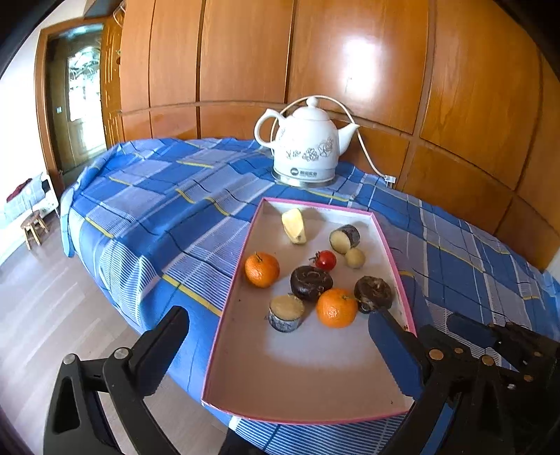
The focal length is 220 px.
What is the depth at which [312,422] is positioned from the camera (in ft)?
0.378

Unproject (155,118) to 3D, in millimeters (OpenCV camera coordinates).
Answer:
(-608, -621, 801)

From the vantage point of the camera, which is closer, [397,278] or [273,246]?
[397,278]

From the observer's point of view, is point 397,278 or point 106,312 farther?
point 106,312

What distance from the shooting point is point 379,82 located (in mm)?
394

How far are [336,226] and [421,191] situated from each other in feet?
1.232

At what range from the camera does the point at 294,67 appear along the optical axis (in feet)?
1.531

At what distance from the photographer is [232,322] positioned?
202mm

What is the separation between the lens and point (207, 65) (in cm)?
55.1

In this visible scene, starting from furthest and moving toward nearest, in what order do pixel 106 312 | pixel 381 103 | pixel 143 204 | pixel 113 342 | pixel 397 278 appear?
pixel 106 312 → pixel 113 342 → pixel 381 103 → pixel 143 204 → pixel 397 278

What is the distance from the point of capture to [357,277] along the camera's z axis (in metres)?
0.260

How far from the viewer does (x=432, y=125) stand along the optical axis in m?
0.388

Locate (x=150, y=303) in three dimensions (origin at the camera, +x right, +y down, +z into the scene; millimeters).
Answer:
(-151, 70, 216)

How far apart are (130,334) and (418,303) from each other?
104.4 cm

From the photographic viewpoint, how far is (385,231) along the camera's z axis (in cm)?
34.9

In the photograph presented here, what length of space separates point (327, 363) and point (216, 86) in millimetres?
843

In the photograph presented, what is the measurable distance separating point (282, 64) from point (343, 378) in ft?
2.384

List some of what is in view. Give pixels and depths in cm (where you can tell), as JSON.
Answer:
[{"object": "white ceramic kettle", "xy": [304, 151], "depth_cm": 40.4}, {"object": "small stool", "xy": [30, 224]}, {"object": "small tomato", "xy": [326, 260], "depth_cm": 25.3}, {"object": "pink-rimmed white tray", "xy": [229, 314], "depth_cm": 19.7}, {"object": "pale wedge", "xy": [294, 225], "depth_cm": 29.2}]
